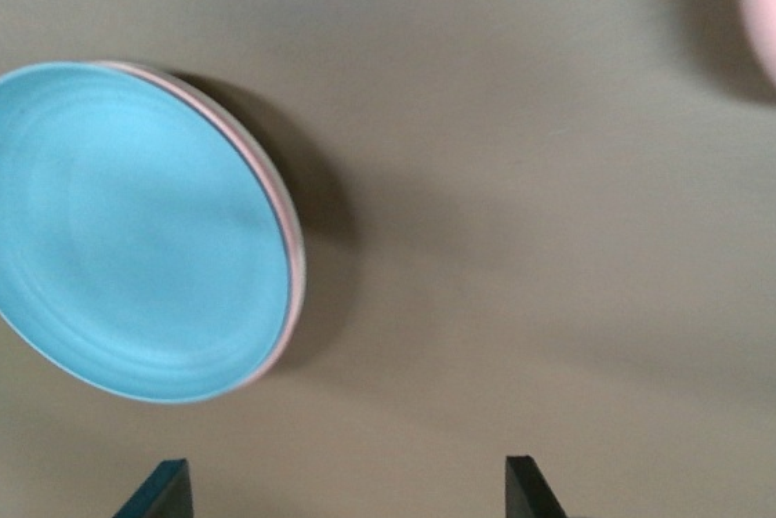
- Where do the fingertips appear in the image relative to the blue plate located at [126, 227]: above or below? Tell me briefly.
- The fingertips appear below the blue plate located at [126, 227] in the image.
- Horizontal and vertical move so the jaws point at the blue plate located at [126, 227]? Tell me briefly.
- 144 mm left and 67 mm up should do it.
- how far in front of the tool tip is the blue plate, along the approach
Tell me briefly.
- That'd be 167 mm.
